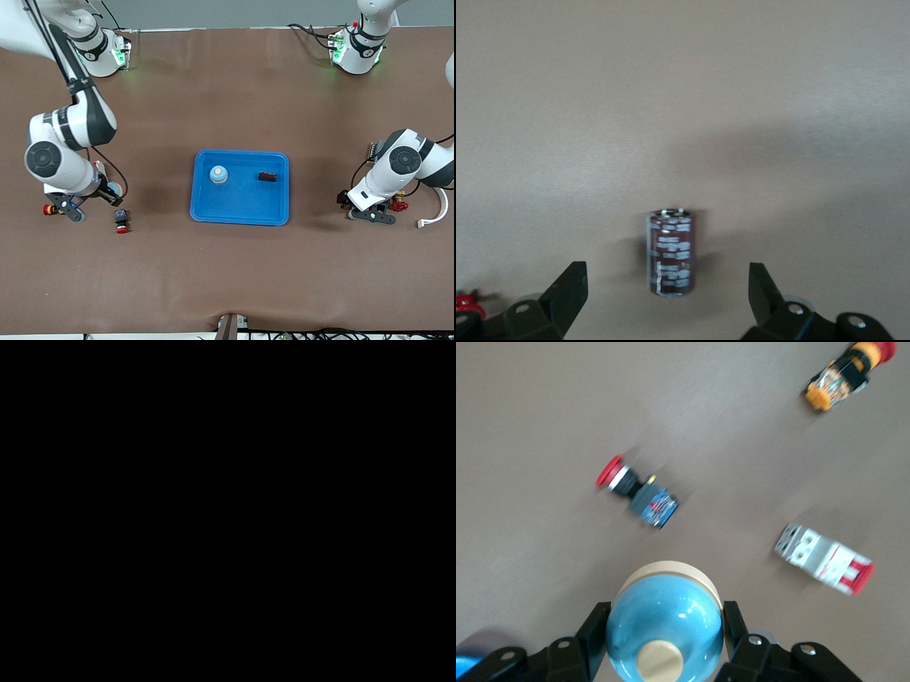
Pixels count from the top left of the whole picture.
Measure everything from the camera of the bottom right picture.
How far should the jaws open to grab the white circuit breaker near x=822, y=560?
4.0 cm
